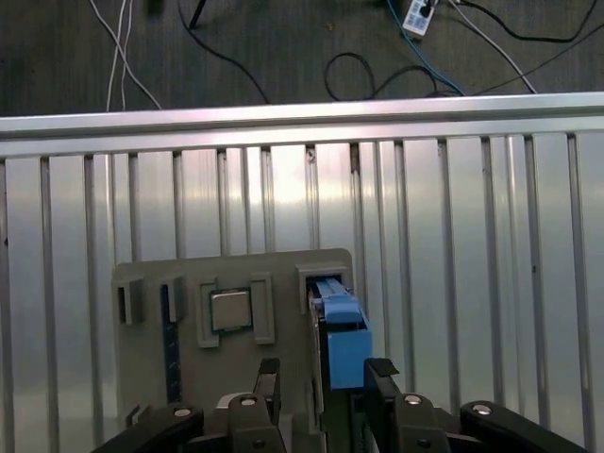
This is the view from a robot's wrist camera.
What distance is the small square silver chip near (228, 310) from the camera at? Its depth is about 31 centimeters.
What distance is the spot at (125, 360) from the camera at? Its depth is about 32 centimeters.
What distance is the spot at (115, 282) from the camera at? Its depth is about 30 centimeters.
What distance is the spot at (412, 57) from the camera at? Its depth is about 119 centimeters.
